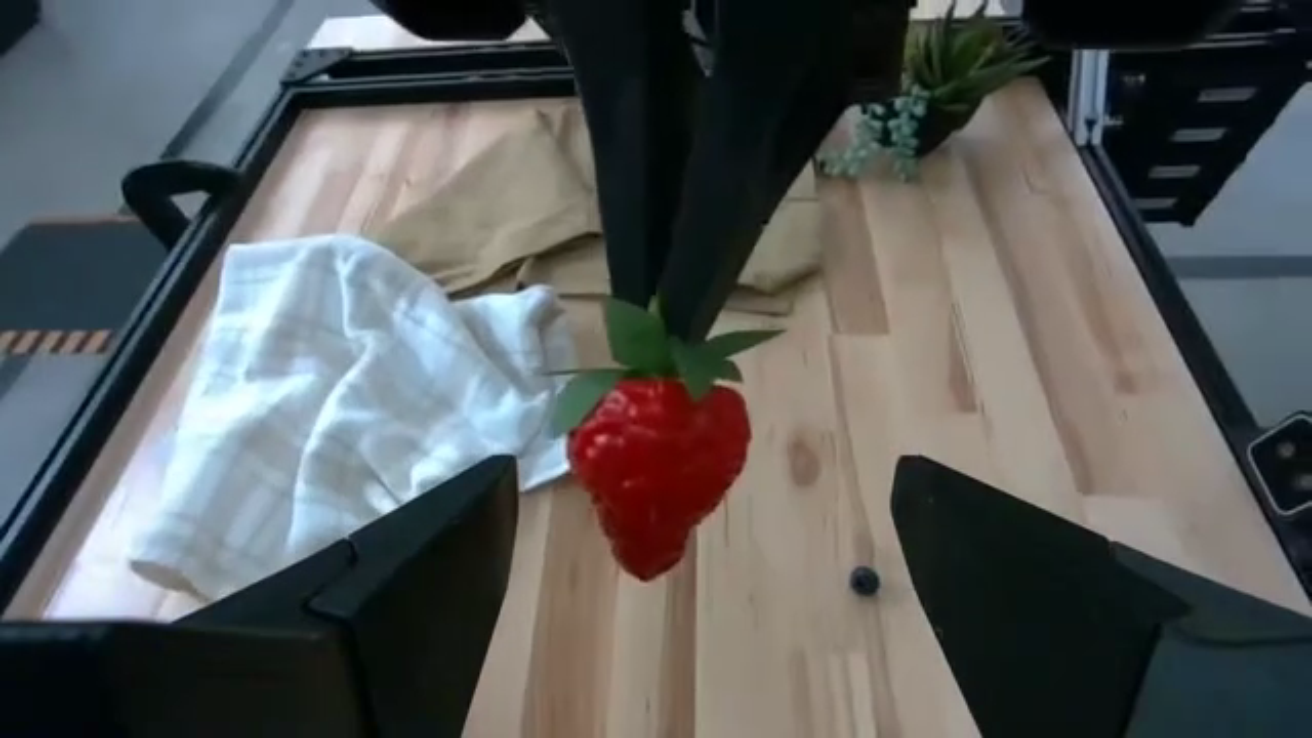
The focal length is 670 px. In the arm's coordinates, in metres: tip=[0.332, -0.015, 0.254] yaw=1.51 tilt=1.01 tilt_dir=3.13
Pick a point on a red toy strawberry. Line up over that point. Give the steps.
Red toy strawberry: at (661, 470)
Spot straight below the gripper: below the image
Gap right in the image ≈ -0.010 m
Gap up in the image ≈ 0.007 m
Image right, in the arm's axes = (cos(yaw), sin(yaw)) = (cos(1.51), sin(1.51)) = (0.061, 0.998)
Image up, in the arm's axes = (-sin(yaw), cos(yaw)) = (-0.998, 0.061)
Move = gap right · image right + gap up · image up = -0.010 · (0.061, 0.998) + 0.007 · (-0.998, 0.061) = (-0.008, -0.010) m
Target = tip + move = (0.332, -0.015) + (-0.008, -0.010) = (0.324, -0.025) m
Length of the move = √((-0.008)² + (-0.010)²) = 0.013 m
Lined up already (within 0.02 m)? 0.013 < 0.02, so yes
